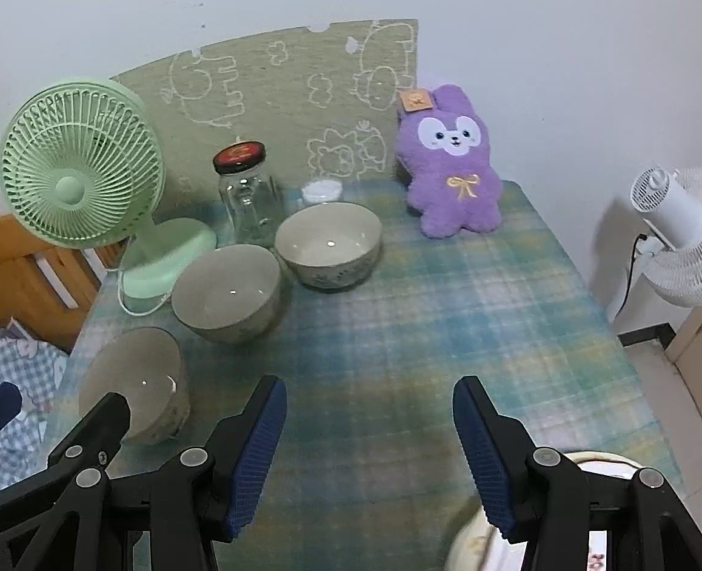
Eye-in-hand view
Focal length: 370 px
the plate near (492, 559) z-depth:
19.1 centimeters
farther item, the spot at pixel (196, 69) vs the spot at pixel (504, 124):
the spot at pixel (504, 124)
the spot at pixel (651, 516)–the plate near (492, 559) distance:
20.4 centimeters
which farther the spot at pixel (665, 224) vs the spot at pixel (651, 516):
the spot at pixel (665, 224)
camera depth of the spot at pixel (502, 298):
41.9 centimeters
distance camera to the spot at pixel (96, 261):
66.7 centimeters
